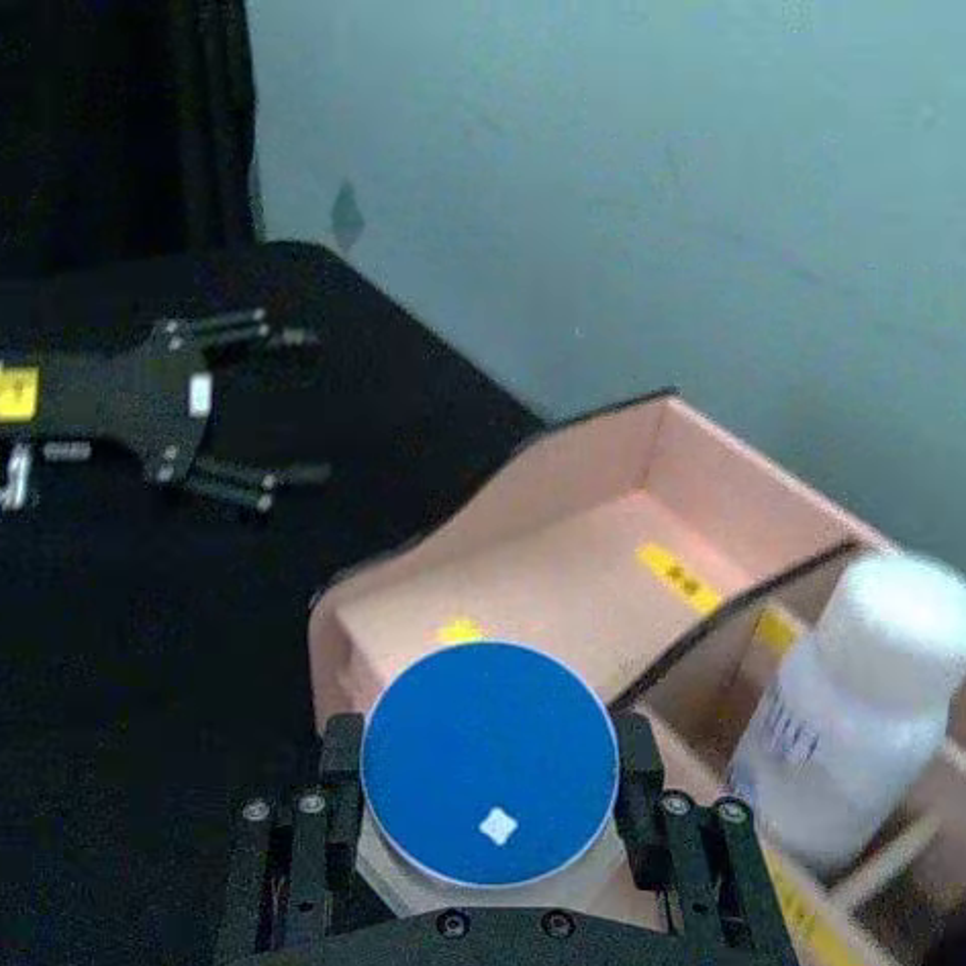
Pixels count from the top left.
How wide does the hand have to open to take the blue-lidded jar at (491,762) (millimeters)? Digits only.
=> 47
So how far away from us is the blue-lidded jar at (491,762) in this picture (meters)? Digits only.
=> 0.148
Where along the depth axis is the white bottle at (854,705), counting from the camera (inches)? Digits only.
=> 8.2
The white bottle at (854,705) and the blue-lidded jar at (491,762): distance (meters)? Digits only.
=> 0.115
